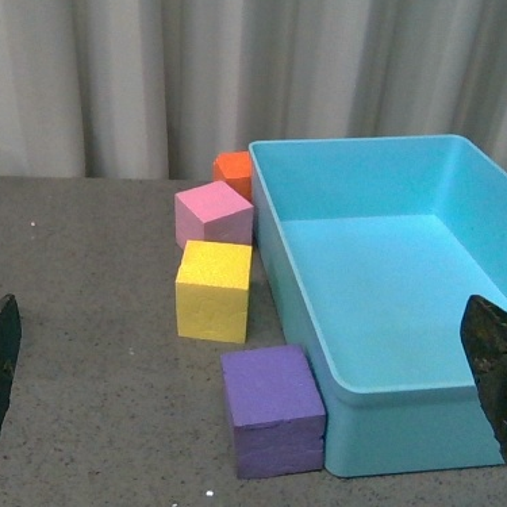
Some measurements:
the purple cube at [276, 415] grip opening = 2 inches
